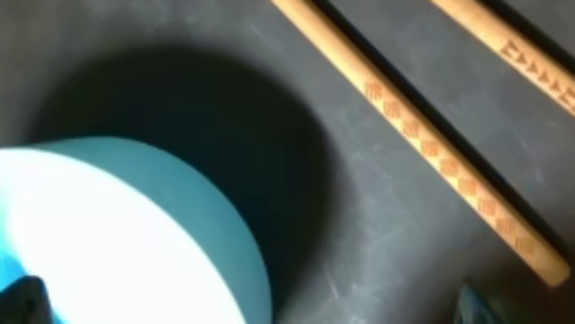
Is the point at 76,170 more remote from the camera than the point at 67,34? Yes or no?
No.
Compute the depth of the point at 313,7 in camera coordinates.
7.6 inches.
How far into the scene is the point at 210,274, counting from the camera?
6.9 inches.
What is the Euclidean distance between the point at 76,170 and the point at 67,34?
2.3 inches.
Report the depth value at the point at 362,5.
7.5 inches.
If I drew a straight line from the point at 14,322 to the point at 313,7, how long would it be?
5.2 inches.
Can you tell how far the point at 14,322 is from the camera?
3.2 inches.
